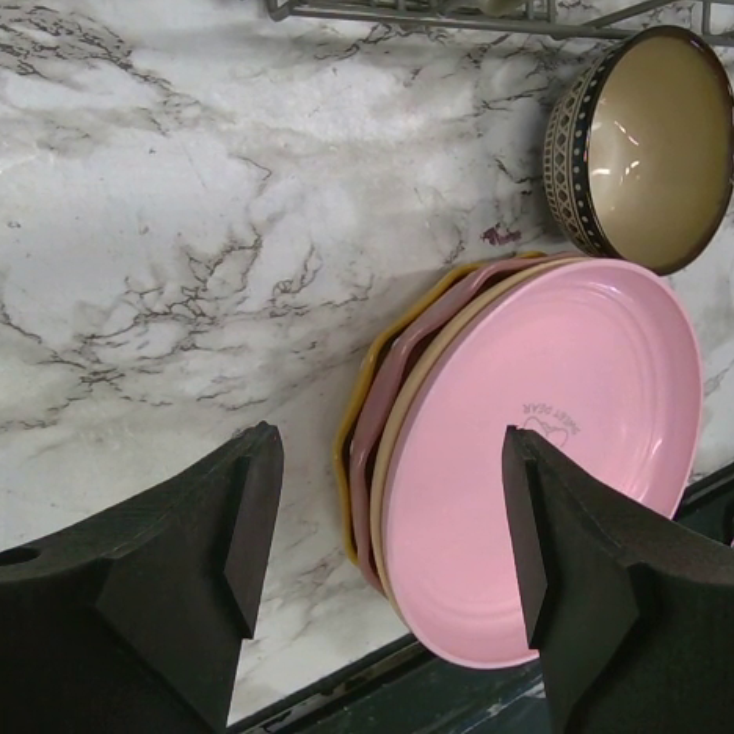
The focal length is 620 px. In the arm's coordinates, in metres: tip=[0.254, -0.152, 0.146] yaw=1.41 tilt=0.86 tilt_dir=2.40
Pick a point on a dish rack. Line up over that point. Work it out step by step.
Dish rack: pixel (725, 19)
Where the gripper would land: (235, 361)
Offset right in the image: about 0.312 m
Offset up in the image: about 0.186 m
Image right, in the arm's axes = (cos(yaw), sin(yaw)) = (cos(1.41), sin(1.41)) = (0.160, 0.987)
Image up, in the arm's axes = (-sin(yaw), cos(yaw)) = (-0.987, 0.160)
Move = offset right * image right + offset up * image up = 0.312 * (0.160, 0.987) + 0.186 * (-0.987, 0.160) = (-0.134, 0.338) m
Goal = tip + move = (0.254, -0.152) + (-0.134, 0.338) = (0.120, 0.186) m
Length of the move = sqrt((-0.134)^2 + 0.338^2) = 0.364 m
Already lined up (within 0.02 m)? 0.364 >= 0.02, so no
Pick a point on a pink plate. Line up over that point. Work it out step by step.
Pink plate: pixel (582, 358)
Where the gripper would land: (235, 361)
Offset right in the image: about 0.154 m
Offset up in the image: about -0.006 m
Image right, in the arm's axes = (cos(yaw), sin(yaw)) = (cos(1.41), sin(1.41)) = (0.160, 0.987)
Image up, in the arm's axes = (-sin(yaw), cos(yaw)) = (-0.987, 0.160)
Move = offset right * image right + offset up * image up = 0.154 * (0.160, 0.987) + (-0.006) * (-0.987, 0.160) = (0.031, 0.151) m
Goal = tip + move = (0.254, -0.152) + (0.031, 0.151) = (0.285, -0.001) m
Length of the move = sqrt(0.031^2 + 0.151^2) = 0.154 m
Already lined up (within 0.02 m)? 0.154 >= 0.02, so no
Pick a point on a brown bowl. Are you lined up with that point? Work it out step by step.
Brown bowl: pixel (642, 134)
Where the gripper would land: (235, 361)
Offset right in the image: about 0.218 m
Offset up in the image: about 0.107 m
Image right, in the arm's axes = (cos(yaw), sin(yaw)) = (cos(1.41), sin(1.41)) = (0.160, 0.987)
Image up, in the arm's axes = (-sin(yaw), cos(yaw)) = (-0.987, 0.160)
Move = offset right * image right + offset up * image up = 0.218 * (0.160, 0.987) + 0.107 * (-0.987, 0.160) = (-0.071, 0.232) m
Goal = tip + move = (0.254, -0.152) + (-0.071, 0.232) = (0.183, 0.080) m
Length of the move = sqrt((-0.071)^2 + 0.232^2) = 0.243 m
Lined up (within 0.02 m)? 0.243 >= 0.02, so no
